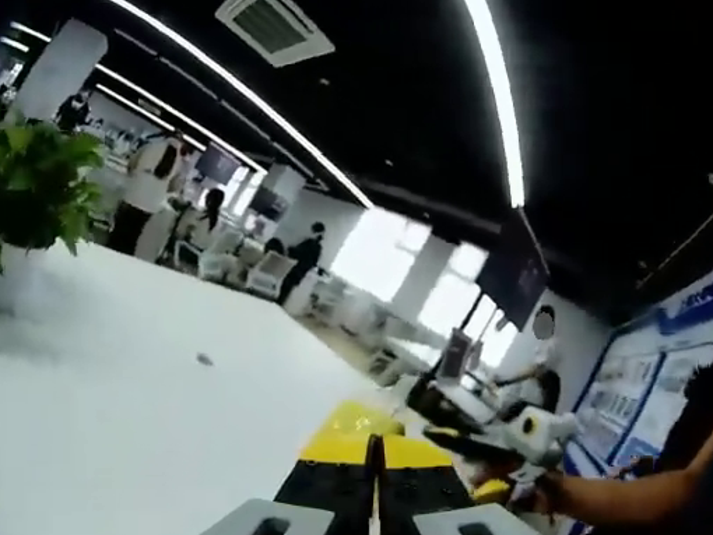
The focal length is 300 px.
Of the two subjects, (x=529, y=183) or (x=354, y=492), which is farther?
(x=529, y=183)

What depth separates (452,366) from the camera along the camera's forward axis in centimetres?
115.0

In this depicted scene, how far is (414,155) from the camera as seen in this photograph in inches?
137.53

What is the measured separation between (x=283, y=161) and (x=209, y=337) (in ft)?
20.527

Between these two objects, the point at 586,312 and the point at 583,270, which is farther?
the point at 586,312

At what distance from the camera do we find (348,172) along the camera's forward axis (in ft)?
16.473

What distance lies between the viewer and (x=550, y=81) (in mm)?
1369

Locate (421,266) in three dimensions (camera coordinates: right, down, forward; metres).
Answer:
(1.154, -0.029, 5.186)

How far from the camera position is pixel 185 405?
389mm

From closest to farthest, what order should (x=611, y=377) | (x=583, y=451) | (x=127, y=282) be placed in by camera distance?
(x=127, y=282)
(x=583, y=451)
(x=611, y=377)

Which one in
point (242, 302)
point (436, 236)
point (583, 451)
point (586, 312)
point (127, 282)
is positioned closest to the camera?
point (127, 282)

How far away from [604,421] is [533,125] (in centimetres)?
279.1

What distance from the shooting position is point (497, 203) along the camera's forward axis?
344.3 centimetres

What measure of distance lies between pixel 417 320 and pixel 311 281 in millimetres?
1873

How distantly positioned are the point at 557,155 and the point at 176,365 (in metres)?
2.811

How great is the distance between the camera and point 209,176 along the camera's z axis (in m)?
3.012

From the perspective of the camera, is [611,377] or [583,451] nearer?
[583,451]

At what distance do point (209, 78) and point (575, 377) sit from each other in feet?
24.078

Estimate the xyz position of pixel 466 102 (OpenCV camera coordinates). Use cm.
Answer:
(91.9, -146.4, 216.6)

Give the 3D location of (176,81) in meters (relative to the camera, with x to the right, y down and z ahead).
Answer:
(-3.364, -3.502, 3.910)

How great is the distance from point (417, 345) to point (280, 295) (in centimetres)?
190.5

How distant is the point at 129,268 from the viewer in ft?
2.366

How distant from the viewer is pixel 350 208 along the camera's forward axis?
20.696ft
